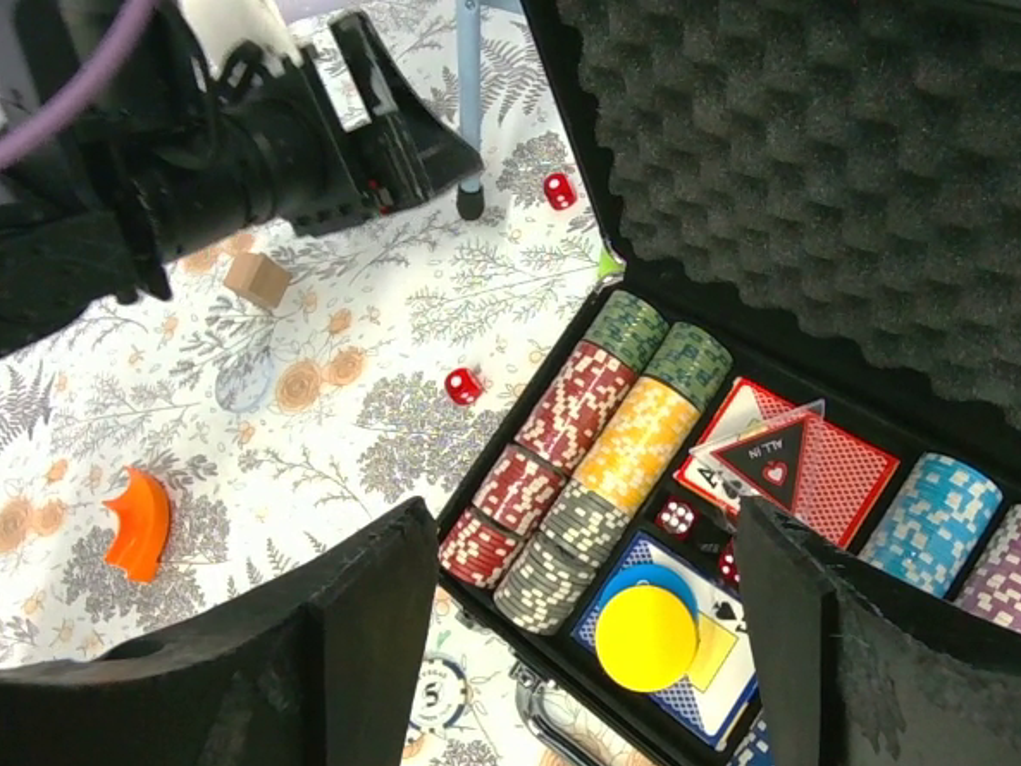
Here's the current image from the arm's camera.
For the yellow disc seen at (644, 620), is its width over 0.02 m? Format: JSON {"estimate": true}
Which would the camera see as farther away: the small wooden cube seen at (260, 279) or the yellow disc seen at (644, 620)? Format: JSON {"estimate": "small wooden cube"}
